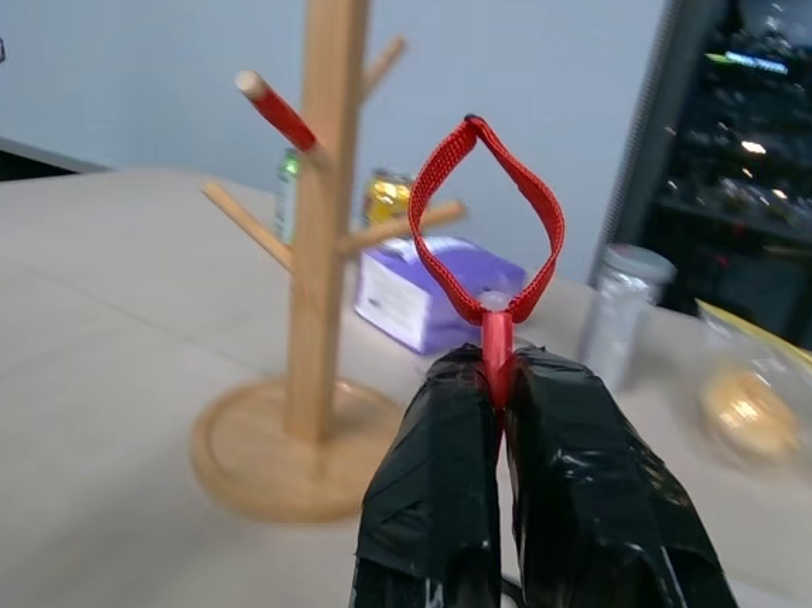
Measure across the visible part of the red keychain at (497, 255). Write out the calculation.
True span ~ 2.5 cm
Edges: (440, 285), (564, 222)
Span in the image = sqrt((564 - 440)**2 + (285 - 222)**2) = 139 px
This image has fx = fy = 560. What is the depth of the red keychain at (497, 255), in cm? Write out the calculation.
Depth = focal length * true span / span in the image = 560 * 2.5 / 139 = 10.1 cm
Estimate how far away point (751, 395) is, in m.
0.386
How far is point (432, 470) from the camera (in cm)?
6.3
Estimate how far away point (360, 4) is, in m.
0.224
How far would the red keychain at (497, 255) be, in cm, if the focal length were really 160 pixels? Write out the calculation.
Depth = focal length * true span / span in the image = 160 * 2.5 / 139 = 2.9 cm
